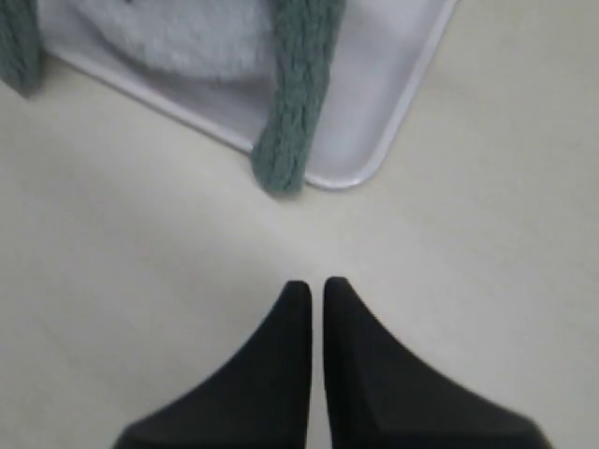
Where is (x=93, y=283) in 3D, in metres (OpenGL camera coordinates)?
(-0.122, -0.046, -0.276)

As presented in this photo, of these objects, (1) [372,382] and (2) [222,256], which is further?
(2) [222,256]

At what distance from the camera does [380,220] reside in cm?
28.5

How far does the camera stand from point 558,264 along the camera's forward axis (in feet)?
0.936

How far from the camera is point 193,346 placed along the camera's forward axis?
275 millimetres

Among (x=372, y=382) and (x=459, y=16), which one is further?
(x=459, y=16)

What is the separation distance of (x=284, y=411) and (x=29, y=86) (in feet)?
0.946

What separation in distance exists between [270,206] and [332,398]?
0.188 metres

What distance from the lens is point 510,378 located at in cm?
27.8

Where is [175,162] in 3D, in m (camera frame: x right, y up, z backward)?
(-0.076, 0.027, -0.283)

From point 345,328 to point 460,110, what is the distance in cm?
23.8

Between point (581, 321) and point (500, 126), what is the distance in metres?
0.128

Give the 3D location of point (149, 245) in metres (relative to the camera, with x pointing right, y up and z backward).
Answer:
(-0.090, -0.024, -0.279)

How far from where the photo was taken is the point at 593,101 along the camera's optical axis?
0.294 meters

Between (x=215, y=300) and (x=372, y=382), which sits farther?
(x=215, y=300)

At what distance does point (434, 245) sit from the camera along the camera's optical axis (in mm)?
284

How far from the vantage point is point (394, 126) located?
28.7 cm

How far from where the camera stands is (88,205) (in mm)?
280

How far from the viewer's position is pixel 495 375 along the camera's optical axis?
27.8cm

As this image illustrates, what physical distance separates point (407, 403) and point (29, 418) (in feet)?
0.931

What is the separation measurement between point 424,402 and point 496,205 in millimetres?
251
